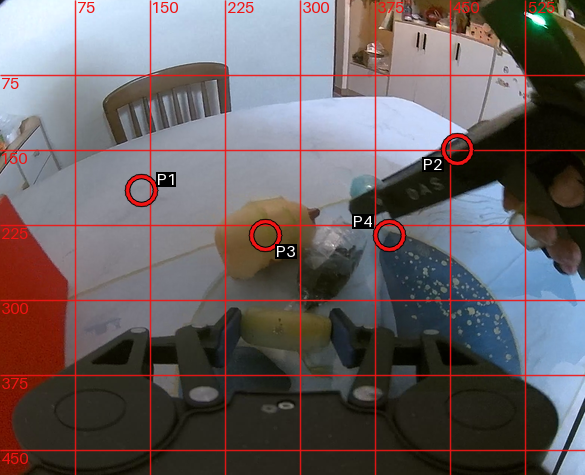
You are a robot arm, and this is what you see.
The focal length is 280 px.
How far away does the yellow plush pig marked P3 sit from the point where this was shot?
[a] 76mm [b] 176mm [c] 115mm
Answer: [b]
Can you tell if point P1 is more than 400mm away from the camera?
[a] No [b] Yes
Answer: [a]
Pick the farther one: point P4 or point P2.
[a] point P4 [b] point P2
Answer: [a]
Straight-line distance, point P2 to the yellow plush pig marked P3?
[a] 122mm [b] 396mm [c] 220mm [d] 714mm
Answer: [a]
